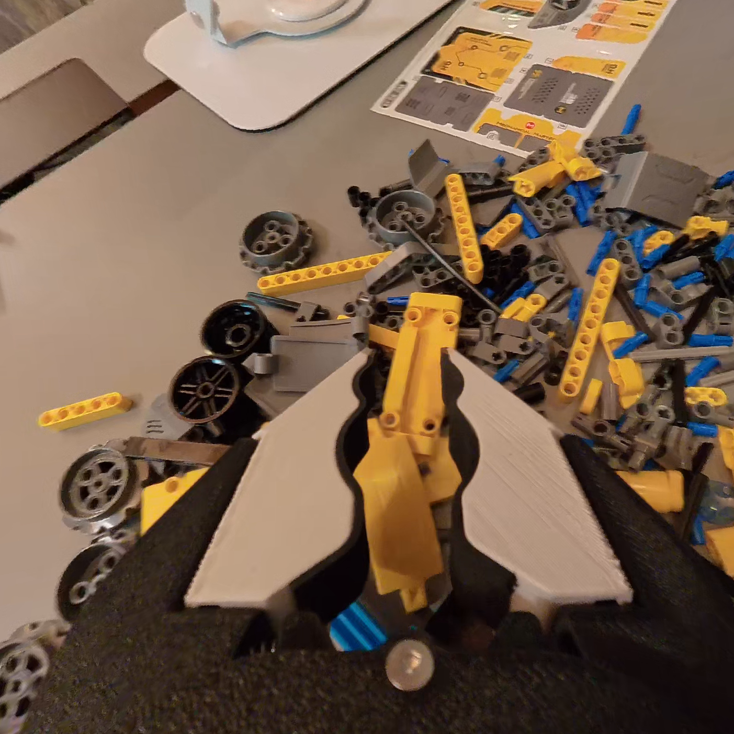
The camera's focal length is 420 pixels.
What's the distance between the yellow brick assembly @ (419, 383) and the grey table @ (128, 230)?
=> 21 centimeters.
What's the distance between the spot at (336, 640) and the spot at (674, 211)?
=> 23 centimeters.
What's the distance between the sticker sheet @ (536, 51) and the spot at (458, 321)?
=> 21 centimeters.
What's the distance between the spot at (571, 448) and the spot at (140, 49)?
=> 43 centimeters.
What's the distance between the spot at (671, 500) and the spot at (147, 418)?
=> 22 centimeters.
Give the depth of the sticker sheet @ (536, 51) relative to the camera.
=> 27 centimeters.
